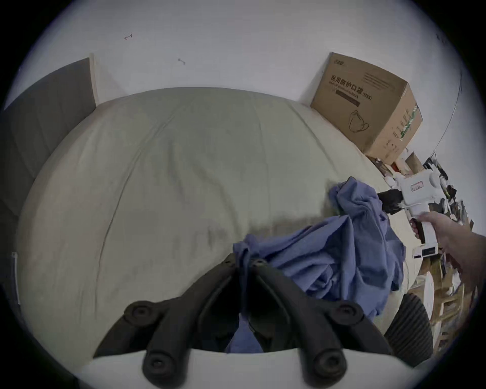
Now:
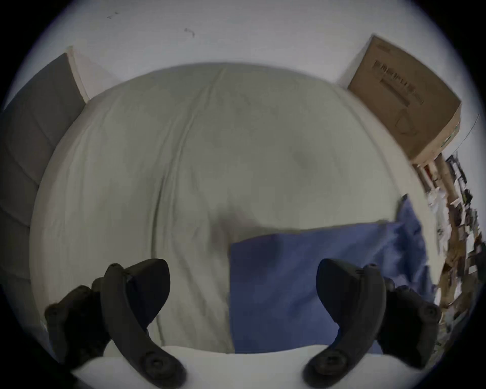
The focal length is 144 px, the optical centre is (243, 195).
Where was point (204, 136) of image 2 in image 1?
[181, 127]
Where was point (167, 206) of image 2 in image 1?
[157, 147]
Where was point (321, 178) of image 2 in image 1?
[238, 142]
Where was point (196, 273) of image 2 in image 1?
[161, 165]
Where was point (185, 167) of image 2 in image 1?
[168, 136]
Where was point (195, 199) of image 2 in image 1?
[170, 145]
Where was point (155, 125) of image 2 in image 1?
[156, 122]
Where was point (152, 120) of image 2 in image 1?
[155, 120]
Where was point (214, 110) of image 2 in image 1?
[189, 118]
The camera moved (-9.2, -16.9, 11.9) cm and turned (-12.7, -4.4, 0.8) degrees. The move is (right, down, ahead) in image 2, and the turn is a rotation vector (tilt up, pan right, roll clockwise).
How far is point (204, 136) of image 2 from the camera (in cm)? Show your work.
Match in image 1: (181, 127)
Lens distortion: too large to triangulate
Depth by eye ≈ 17.9 cm
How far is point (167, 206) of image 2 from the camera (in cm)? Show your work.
Match in image 1: (157, 147)
Lens distortion: too large to triangulate
Depth by eye ≈ 13.1 cm
